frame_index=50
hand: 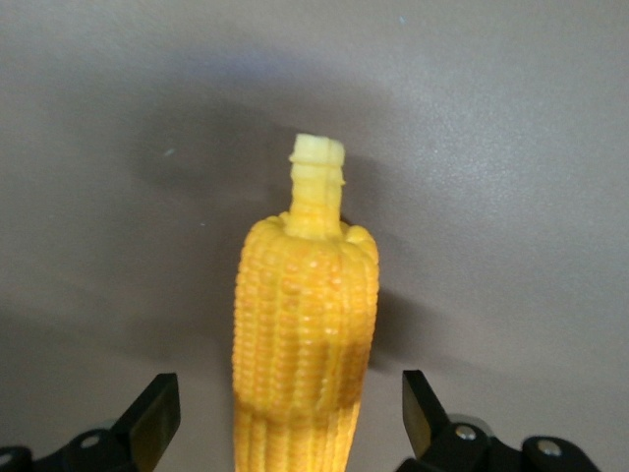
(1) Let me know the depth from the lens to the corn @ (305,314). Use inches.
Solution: 4.7
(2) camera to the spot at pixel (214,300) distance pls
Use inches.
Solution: 6.6
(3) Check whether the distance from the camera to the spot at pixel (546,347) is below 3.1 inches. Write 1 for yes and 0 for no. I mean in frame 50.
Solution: 0
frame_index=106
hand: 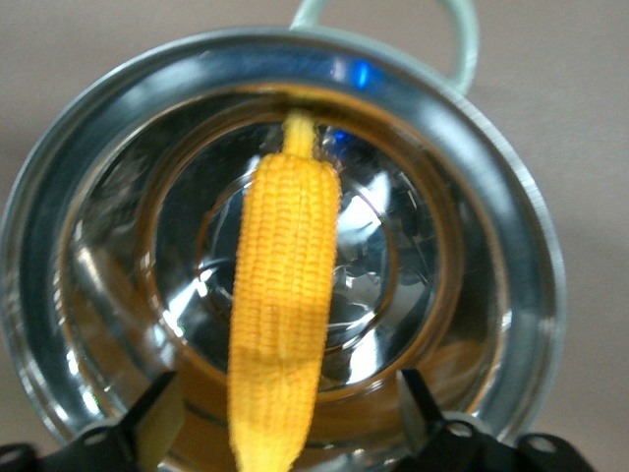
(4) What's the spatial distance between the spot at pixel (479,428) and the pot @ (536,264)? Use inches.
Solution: 3.5
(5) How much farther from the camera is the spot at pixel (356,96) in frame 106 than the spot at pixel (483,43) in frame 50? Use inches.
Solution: 1.2
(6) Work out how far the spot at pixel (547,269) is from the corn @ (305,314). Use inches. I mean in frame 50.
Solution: 4.1
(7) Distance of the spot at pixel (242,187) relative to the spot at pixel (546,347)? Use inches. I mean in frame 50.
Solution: 5.8
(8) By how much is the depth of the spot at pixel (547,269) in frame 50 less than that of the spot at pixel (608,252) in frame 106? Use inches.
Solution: 4.8
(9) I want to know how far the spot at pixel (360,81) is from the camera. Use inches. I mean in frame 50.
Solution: 5.5
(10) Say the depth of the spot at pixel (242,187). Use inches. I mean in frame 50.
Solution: 6.0
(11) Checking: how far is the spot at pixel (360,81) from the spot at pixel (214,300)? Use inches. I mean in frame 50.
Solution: 4.3
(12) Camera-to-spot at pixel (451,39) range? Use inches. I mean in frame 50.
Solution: 5.2
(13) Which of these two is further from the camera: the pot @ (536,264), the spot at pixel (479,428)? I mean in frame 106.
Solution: pot @ (536,264)
